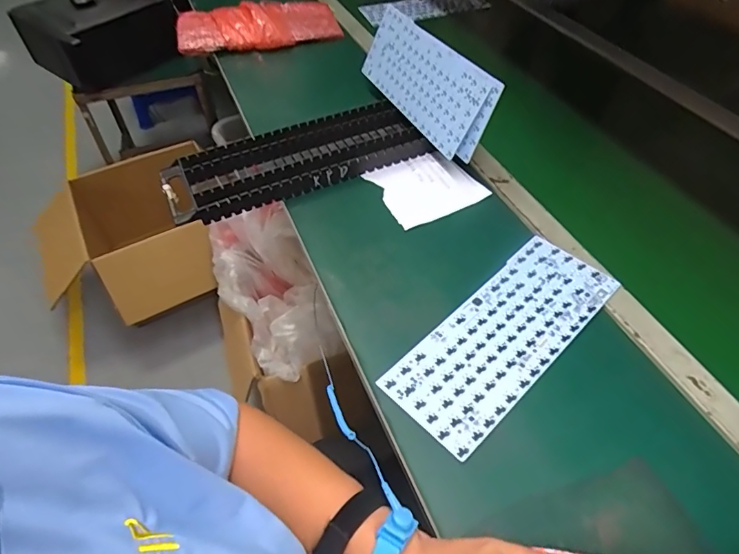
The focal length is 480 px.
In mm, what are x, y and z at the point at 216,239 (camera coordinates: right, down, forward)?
(-369, -91, 1151)

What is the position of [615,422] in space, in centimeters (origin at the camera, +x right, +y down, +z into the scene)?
(24.8, 14.7, 48.3)

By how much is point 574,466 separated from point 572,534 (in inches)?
2.43

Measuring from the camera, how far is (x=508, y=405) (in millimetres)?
498

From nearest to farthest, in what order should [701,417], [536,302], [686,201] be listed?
[701,417]
[536,302]
[686,201]

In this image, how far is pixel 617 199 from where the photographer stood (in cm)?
138.3

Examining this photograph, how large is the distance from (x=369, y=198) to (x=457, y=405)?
13.20 inches

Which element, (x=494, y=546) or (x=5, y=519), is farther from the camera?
(x=494, y=546)

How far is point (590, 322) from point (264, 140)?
1.808 ft

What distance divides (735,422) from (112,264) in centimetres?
131.7

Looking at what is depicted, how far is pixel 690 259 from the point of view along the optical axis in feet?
4.370

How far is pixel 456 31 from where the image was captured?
160.1 cm

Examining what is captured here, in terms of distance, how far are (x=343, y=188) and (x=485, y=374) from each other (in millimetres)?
362

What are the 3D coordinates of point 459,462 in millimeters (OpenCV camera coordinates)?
(86, 179, 461)

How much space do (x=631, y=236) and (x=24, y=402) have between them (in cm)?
151.8

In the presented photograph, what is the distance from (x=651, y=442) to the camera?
471 mm

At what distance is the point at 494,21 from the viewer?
160.5 cm

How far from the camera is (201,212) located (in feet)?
2.205

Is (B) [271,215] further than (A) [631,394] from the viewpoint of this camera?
Yes

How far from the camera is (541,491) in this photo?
443 millimetres

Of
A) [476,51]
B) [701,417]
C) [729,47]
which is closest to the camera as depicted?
[701,417]

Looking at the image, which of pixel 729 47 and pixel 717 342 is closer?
pixel 729 47

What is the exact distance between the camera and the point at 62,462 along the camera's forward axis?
229mm
